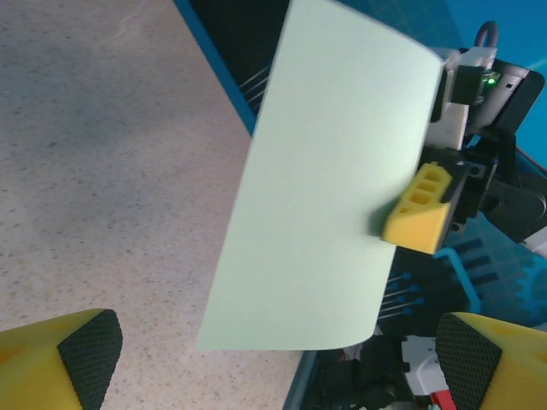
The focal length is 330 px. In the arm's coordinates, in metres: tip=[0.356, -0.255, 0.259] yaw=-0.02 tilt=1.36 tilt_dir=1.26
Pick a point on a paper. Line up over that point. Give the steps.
Paper: pixel (304, 264)
Where the gripper would land: left of the picture
Gap right in the picture ≈ 0.063 m
Gap up in the picture ≈ 0.062 m
Picture right, in the arm's axes = (cos(yaw), sin(yaw)) = (cos(-0.02), sin(-0.02)) = (1.000, -0.020)
Picture up, in the arm's axes = (-sin(yaw), cos(yaw)) = (0.020, 1.000)
Move = gap right × picture right + gap up × picture up = 0.063 × (1.000, -0.020) + 0.062 × (0.020, 1.000) = (0.064, 0.061) m
Target = tip + move = (0.356, -0.255) + (0.064, 0.061) = (0.420, -0.194) m
Distance to move = √(0.064² + 0.061²) = 0.088 m
Lined up already (within 0.02 m)? 0.088 ≥ 0.02, so no
